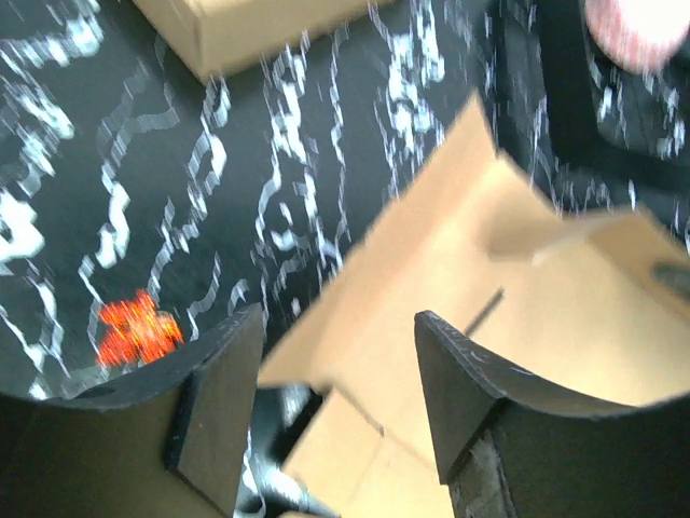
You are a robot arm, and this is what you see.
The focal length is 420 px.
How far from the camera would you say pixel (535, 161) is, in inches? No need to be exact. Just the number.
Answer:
16
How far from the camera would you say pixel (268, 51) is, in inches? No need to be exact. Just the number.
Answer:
13
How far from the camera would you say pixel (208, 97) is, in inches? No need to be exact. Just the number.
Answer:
12
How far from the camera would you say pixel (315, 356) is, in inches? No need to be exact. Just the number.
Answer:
10
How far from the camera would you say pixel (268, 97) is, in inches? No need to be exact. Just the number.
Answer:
13
